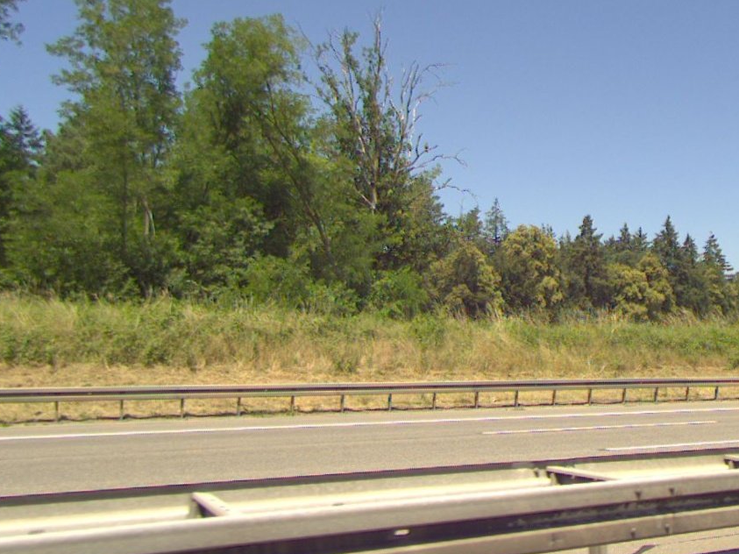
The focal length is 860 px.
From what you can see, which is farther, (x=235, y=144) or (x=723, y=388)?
(x=235, y=144)

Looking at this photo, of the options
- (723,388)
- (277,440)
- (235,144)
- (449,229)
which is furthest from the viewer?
(449,229)

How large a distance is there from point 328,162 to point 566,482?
38471 millimetres

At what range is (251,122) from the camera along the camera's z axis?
39557mm

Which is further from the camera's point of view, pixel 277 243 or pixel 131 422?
pixel 277 243

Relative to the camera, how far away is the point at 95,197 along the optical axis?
117 feet

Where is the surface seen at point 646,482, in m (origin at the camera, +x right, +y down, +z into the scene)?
(1.36, 0.97, 4.07)

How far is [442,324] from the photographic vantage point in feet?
96.0

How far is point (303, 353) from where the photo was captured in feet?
85.2

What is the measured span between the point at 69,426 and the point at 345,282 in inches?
894

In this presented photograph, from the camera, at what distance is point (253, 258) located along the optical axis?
3910 centimetres

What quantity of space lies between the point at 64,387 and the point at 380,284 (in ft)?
72.8

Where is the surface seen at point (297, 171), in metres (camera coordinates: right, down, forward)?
(-3.14, -4.61, 40.79)

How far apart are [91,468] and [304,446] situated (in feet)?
10.8

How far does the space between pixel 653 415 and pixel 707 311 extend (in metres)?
18.3

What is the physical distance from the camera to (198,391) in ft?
70.1

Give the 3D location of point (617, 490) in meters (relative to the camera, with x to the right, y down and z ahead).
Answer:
(1.19, 0.99, 4.01)

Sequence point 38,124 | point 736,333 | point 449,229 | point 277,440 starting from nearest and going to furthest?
point 277,440 → point 736,333 → point 449,229 → point 38,124

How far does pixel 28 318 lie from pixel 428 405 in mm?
10529

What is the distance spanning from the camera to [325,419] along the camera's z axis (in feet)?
61.7

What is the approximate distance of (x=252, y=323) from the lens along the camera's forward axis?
2611cm

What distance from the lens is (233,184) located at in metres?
41.0

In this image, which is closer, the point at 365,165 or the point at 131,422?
the point at 131,422
